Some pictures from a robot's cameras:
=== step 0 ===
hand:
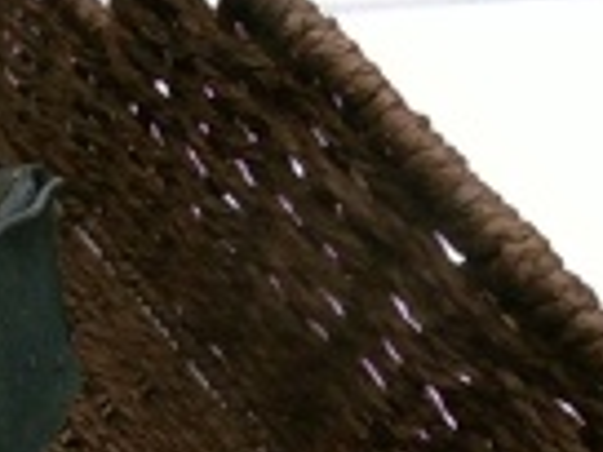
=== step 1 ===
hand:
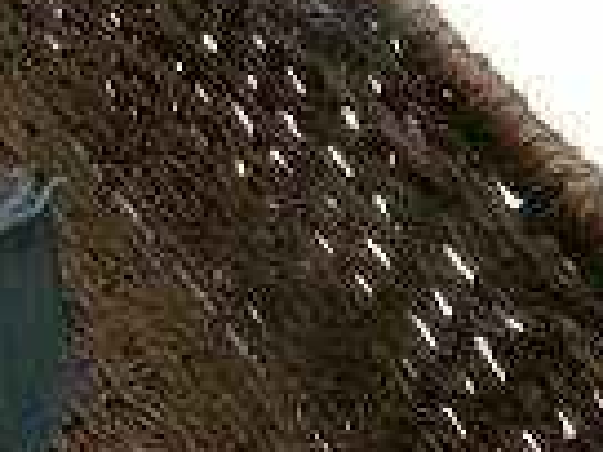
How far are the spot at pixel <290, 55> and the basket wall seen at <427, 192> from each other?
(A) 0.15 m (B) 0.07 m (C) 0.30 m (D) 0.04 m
D

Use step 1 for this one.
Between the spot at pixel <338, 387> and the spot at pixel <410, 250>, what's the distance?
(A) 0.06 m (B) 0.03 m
A

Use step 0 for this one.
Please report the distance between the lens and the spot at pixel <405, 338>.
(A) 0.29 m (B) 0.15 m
B

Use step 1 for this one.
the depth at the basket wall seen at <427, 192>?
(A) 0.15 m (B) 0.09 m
A

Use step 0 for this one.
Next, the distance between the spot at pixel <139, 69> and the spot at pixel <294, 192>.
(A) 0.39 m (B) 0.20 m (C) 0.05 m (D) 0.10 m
C

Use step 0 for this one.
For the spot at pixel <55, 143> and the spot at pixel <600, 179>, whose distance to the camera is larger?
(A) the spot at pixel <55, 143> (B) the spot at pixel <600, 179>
B

